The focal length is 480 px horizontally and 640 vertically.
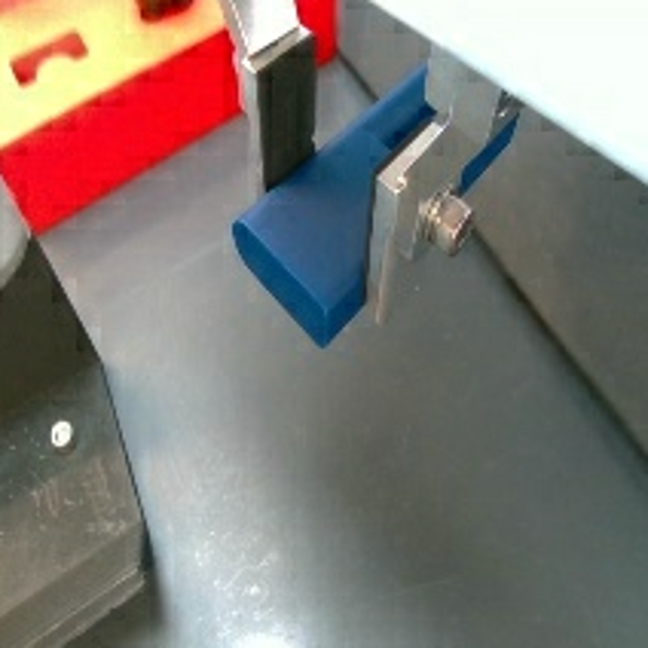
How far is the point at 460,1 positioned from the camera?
70 mm

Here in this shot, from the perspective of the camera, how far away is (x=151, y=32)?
0.941 feet

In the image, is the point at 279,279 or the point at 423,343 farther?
the point at 423,343

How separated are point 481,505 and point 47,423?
202mm

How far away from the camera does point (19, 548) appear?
195mm

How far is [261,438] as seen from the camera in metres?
0.225

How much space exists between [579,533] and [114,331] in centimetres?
23.5

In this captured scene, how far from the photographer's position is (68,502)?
204mm

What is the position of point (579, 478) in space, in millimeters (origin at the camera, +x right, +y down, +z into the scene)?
(115, 52, 217)

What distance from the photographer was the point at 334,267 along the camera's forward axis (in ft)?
0.427

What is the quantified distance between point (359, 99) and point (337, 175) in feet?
0.689

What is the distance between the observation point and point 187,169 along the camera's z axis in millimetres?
306

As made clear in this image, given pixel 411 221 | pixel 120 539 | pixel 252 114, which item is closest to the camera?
pixel 411 221

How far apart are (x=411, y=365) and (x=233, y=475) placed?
0.096 m

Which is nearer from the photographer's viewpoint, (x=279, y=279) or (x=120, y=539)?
(x=279, y=279)

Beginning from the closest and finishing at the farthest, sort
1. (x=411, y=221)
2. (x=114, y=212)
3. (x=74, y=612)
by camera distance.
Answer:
(x=411, y=221) < (x=74, y=612) < (x=114, y=212)

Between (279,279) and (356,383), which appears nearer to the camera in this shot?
(279,279)

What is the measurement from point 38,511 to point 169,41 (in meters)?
0.207

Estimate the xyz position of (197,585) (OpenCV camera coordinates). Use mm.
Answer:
(-53, 82, 196)

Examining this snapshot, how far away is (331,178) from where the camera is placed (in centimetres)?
14.5

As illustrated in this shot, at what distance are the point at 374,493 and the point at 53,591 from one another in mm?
134

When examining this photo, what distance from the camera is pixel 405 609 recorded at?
19.3cm

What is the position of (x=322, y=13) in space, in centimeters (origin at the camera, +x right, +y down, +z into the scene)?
(-0.1, -16.2, 33.0)
